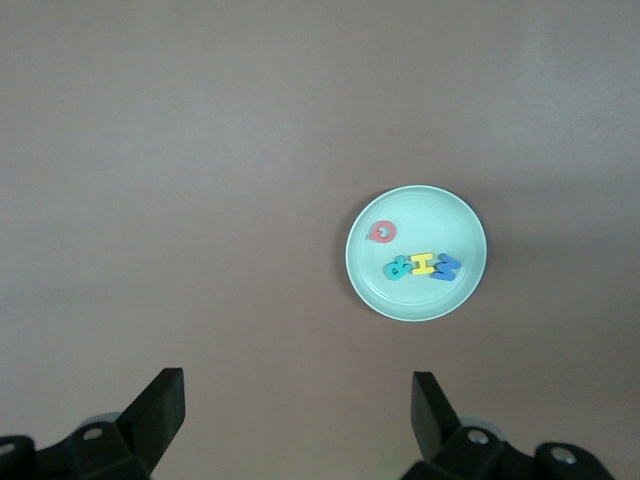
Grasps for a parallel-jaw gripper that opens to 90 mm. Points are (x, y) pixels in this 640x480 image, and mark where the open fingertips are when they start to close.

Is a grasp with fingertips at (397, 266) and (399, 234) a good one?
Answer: No

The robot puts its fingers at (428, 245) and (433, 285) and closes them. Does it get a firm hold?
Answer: Yes

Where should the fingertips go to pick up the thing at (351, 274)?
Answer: [[411, 240], [422, 286]]

